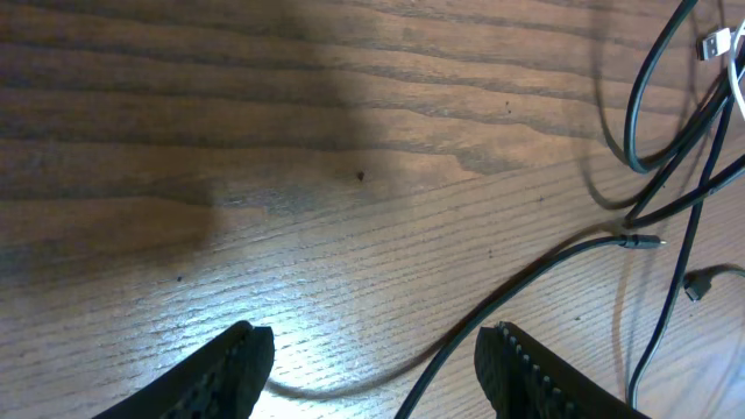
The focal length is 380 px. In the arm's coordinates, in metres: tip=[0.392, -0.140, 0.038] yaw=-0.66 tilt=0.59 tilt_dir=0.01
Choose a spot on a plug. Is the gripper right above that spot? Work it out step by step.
Plug: pixel (715, 44)
Spot straight below the gripper: (312, 290)
Offset right in the image: about 0.259 m
Offset up in the image: about 0.123 m
Image right, in the arm's axes = (cos(yaw), sin(yaw)) = (cos(-0.66), sin(-0.66)) = (0.790, -0.613)
Image up, in the arm's axes = (-sin(yaw), cos(yaw)) = (0.613, 0.790)
Move = offset right * image right + offset up * image up = 0.259 * (0.790, -0.613) + 0.123 * (0.613, 0.790) = (0.280, -0.062) m
New position = tip + move = (0.392, -0.140) + (0.280, -0.062) = (0.672, -0.202) m
Length of the move = sqrt(0.280^2 + (-0.062)^2) = 0.287 m
Lined up (within 0.02 m)? 0.287 >= 0.02, so no
